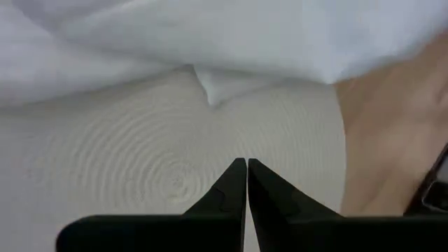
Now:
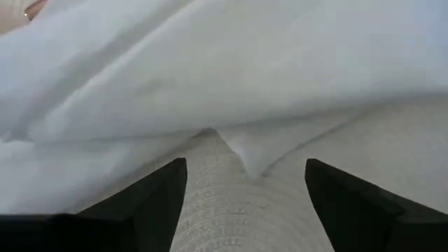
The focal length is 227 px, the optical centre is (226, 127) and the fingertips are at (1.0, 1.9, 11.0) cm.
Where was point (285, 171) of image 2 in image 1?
[230, 108]
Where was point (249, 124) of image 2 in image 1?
[216, 69]
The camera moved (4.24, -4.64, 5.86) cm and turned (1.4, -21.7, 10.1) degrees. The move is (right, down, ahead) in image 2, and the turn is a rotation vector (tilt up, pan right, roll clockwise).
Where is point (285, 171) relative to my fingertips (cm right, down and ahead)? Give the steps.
Match in image 1: (230, 108)
Lens distortion: small
With the camera's turn undone = (230, 108) rotated by (-1.4, 21.7, -10.1) degrees = (317, 104)
Parallax in y = 104 − 171 = -67 px
Pixels from centre = 104 − 127 = -23 px
Depth = (focal length × move down − pixels from centre × move ahead) ÷ parallax = (227 × (-4.64) − (-23) × 5.86) ÷ (-67) = (-1053.28 − (-134.78)) ÷ (-67) = -918.5 ÷ (-67) = 13.7 cm
Right of the camera = (x − centre x) × depth ÷ focal length = (285 − 226) × 13.7 ÷ 227 = 3.6 cm
Down from the camera = (y − centre y) × depth ÷ focal length = (171 − 127) × 13.7 ÷ 227 = 2.7 cm
From the fingertips = (right, down, depth) − fingertips = (3.6, 2.7, 13.7) − (1.0, 1.9, 11.0) = (2.6, 0.8, 2.7) cm
Between the fingers? no
